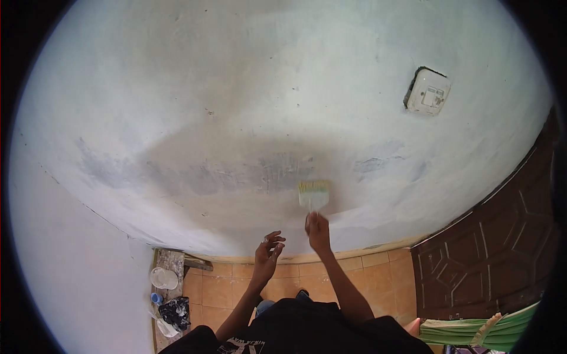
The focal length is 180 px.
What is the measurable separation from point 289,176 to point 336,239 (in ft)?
2.181

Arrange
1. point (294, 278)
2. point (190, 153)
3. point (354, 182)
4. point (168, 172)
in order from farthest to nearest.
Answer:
point (294, 278) > point (354, 182) > point (168, 172) > point (190, 153)

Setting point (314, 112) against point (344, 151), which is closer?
point (314, 112)

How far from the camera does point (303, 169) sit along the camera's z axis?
1.200 ft

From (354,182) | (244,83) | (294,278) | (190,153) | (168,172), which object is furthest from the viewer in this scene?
(294,278)

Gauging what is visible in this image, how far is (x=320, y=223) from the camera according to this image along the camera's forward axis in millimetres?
459

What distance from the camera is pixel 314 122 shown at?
267 millimetres

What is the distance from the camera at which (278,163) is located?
13.84 inches

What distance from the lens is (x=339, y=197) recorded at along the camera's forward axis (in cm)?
47.9

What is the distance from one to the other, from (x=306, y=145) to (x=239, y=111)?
0.128m

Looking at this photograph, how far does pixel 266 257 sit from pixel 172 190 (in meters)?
0.307

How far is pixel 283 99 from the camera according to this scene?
9.18 inches

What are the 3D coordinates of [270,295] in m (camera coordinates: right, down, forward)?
(-0.145, 0.929, 1.301)

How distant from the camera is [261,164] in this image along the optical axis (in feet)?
1.155

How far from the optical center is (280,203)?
497mm

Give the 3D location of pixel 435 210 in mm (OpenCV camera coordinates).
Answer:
(786, 145, 722)

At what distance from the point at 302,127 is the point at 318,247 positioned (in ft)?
1.022

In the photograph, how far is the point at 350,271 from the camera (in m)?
1.414

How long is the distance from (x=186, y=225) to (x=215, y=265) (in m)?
1.022

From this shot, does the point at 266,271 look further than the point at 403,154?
Yes

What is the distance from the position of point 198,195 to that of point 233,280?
1.261 metres

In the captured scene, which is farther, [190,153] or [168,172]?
[168,172]

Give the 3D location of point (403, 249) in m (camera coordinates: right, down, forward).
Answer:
(1.185, 0.666, 1.491)
